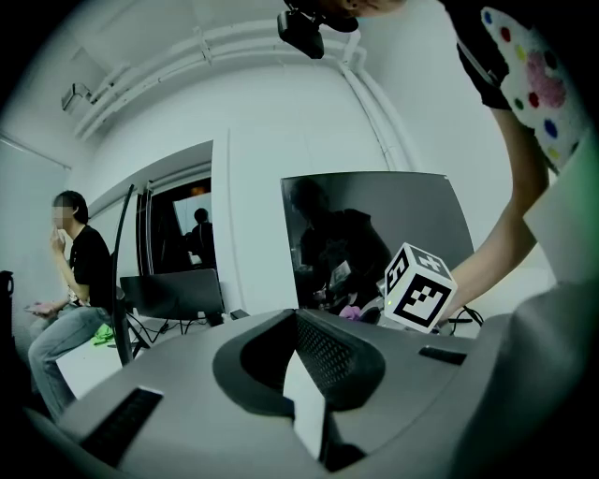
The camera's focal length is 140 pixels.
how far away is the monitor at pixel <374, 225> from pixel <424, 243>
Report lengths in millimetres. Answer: 168 millimeters
